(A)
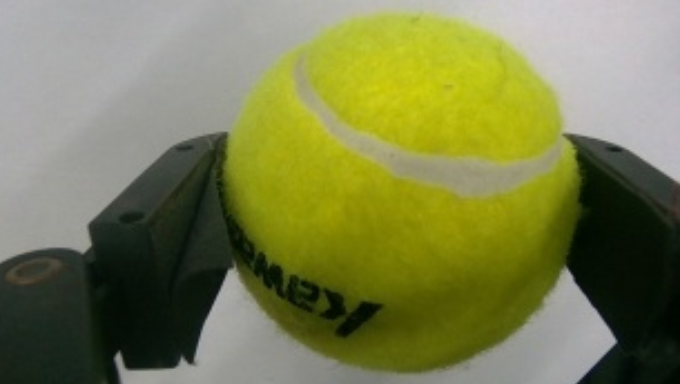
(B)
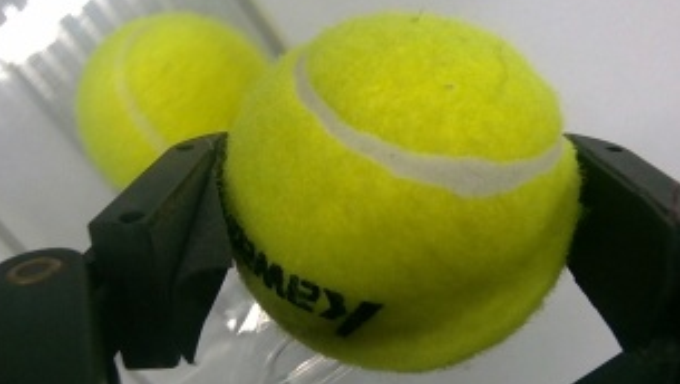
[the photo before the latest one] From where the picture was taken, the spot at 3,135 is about 6.9 inches away.
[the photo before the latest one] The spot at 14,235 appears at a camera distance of 7.2 inches.
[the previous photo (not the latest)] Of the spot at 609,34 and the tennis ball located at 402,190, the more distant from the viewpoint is the spot at 609,34.
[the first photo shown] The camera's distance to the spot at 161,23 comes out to 6.8 inches.
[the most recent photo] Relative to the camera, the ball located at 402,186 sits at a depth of 2.7 inches.
